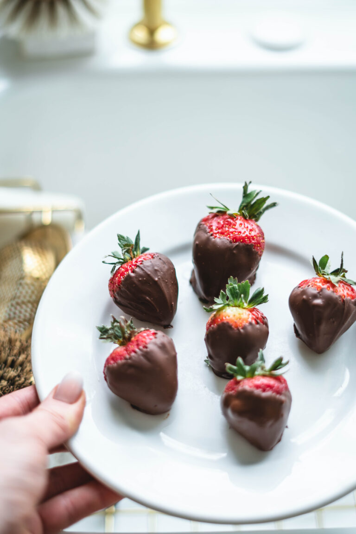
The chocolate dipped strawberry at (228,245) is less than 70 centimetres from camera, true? yep
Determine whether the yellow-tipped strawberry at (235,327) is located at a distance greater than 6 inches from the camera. yep
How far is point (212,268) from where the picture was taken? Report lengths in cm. about 37.7 centimetres
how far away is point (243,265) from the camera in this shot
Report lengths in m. about 0.376 metres
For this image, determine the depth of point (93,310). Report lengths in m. about 0.392 metres
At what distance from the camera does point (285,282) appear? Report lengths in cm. about 40.6 centimetres
